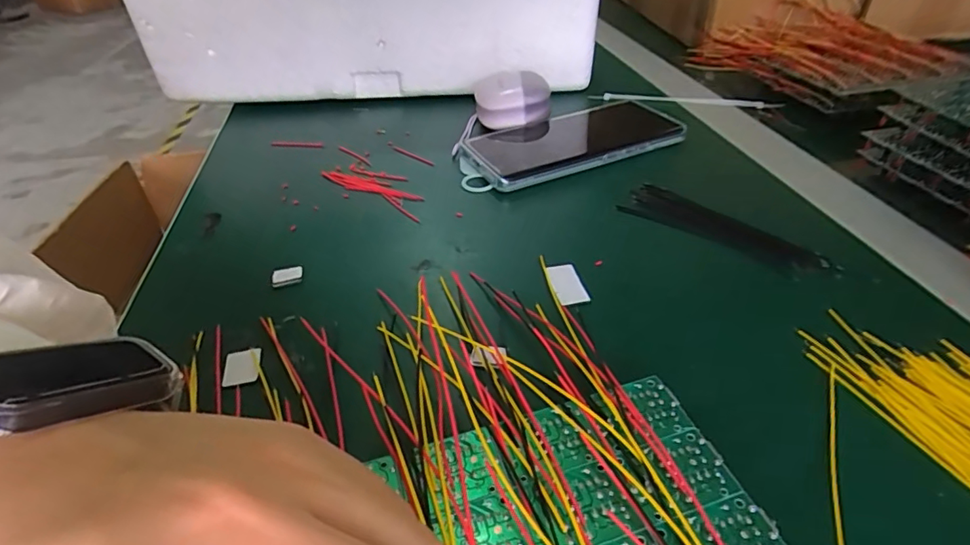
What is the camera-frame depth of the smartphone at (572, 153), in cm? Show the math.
Opposite edges: (460, 161), (686, 129)
Real size across the view: about 18.0 cm
Apparent size = sqrt((686 - 460)^2 + (161 - 129)^2) = 228 px
Focal length: about 520 px
Distance from the camera = focal length * real size / apparent size = 520 * 18.0 / 228 = 41.1 cm
